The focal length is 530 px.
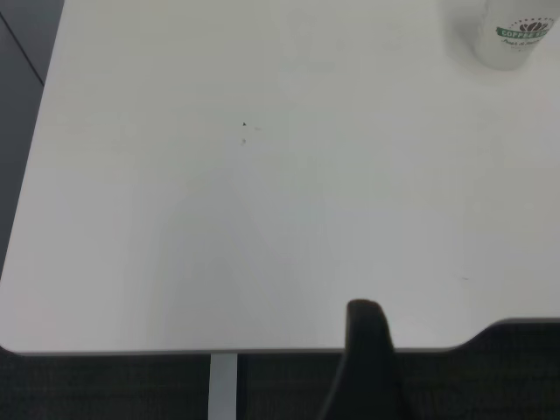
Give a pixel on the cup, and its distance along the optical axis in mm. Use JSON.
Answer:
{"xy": [515, 35], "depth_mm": 548}

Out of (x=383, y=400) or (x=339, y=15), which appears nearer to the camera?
(x=383, y=400)

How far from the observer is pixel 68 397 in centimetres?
123.8

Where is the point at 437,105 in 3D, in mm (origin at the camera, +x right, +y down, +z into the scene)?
(161, -118, 570)

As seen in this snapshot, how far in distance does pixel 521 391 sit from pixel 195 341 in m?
1.021

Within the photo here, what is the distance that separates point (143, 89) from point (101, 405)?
903 mm

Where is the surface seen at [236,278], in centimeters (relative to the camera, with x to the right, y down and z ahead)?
(-4.5, 5.7, 48.8)

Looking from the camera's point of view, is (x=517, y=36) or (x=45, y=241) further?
(x=517, y=36)

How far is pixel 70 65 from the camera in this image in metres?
0.594

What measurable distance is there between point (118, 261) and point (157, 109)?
171mm

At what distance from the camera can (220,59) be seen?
597 mm

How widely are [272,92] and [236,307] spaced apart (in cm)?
24.0

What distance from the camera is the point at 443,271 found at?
491 mm

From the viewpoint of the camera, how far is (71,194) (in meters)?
0.526

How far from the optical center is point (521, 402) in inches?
48.01

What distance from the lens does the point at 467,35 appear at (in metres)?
0.611

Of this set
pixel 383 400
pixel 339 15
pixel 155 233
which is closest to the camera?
pixel 383 400

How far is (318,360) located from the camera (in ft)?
4.149
